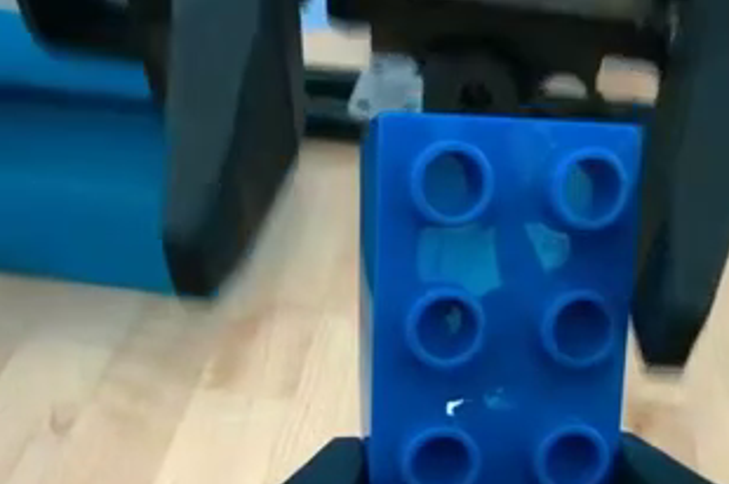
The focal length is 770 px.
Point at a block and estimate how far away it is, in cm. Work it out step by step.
Pixel: (497, 212)
Edge pixels: (363, 372), (622, 372)
Size in the image = 622 - 363 = 259 px
True size: about 3.3 cm
Distance from the camera = focal length * true size / size in the image = 770 * 3.3 / 259 = 9.8 cm
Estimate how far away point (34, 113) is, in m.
0.522
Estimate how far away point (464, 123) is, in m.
0.092
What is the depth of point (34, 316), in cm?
39.4
